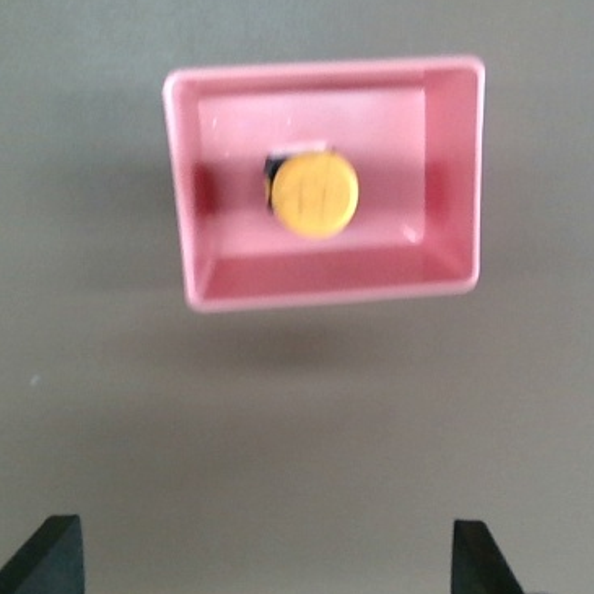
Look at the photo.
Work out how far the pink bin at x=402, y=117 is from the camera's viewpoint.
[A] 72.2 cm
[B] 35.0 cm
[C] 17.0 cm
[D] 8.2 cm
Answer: B
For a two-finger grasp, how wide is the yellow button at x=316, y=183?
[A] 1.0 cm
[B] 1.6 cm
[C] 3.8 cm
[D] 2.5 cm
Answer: C
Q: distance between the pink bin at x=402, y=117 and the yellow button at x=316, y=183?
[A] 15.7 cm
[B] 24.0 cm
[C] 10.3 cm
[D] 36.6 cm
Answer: C
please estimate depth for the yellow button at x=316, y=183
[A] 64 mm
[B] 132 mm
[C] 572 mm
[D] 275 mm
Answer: D
